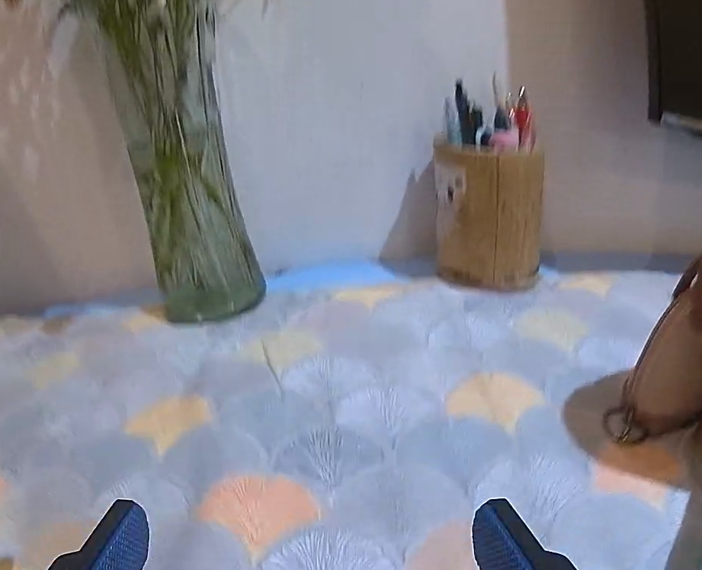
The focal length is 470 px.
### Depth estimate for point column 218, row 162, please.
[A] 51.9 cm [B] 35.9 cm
B

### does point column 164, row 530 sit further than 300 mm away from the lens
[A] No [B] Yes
A

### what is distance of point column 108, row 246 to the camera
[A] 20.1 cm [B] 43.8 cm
B

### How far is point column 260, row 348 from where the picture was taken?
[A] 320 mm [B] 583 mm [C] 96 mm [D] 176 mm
A

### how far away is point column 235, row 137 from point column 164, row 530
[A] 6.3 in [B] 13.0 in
B

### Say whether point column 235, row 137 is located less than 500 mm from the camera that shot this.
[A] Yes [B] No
A

